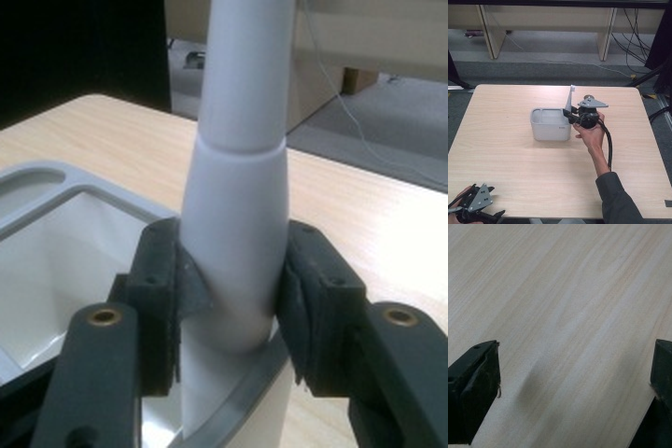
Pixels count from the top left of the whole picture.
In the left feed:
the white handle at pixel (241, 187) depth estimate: 8 cm
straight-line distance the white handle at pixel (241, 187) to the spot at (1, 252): 12 cm
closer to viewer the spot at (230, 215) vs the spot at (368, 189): the spot at (230, 215)
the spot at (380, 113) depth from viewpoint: 182 cm
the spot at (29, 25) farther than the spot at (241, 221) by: 68 cm
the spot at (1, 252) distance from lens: 15 cm
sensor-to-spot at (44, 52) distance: 80 cm
